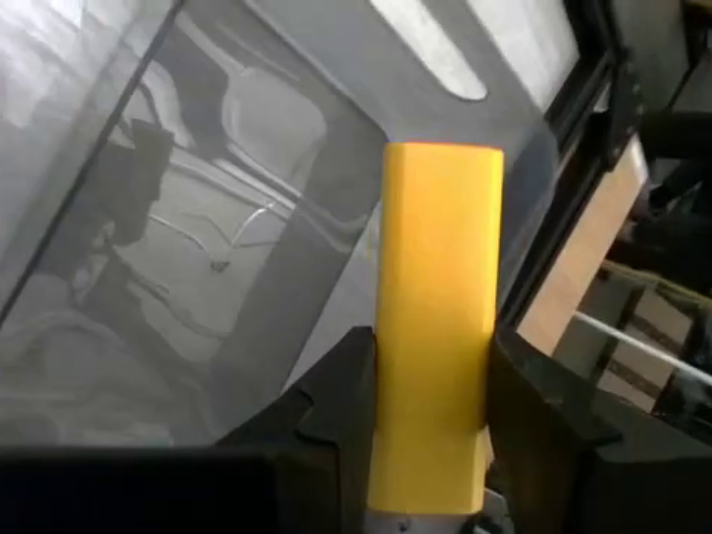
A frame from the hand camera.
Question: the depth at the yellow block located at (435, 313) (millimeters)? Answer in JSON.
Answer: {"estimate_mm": 91}

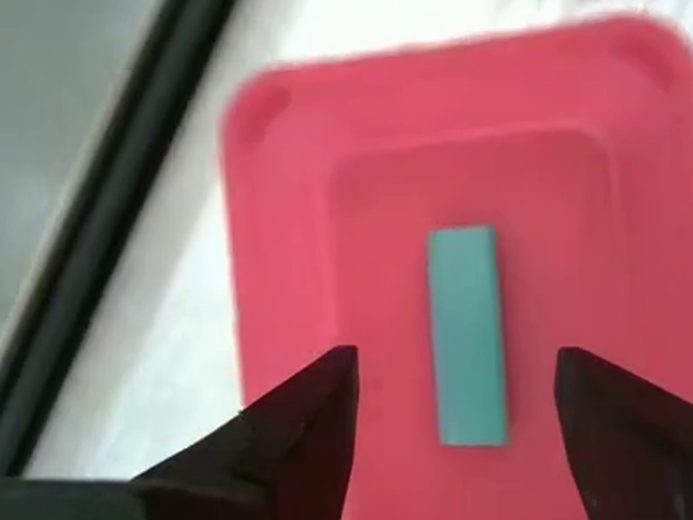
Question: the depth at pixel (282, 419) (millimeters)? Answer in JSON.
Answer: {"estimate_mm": 75}

